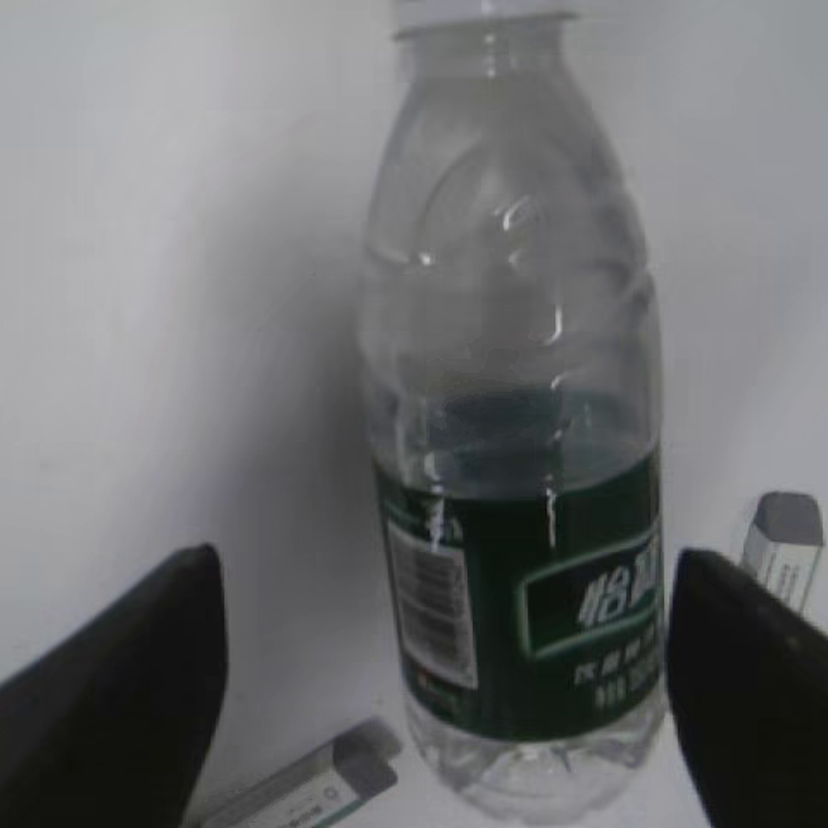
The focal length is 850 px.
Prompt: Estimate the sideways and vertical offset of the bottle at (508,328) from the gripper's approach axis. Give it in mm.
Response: Move the gripper 11 millimetres right and 32 millimetres up.

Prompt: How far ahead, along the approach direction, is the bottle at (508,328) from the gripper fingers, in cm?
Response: Approx. 4.3 centimetres.

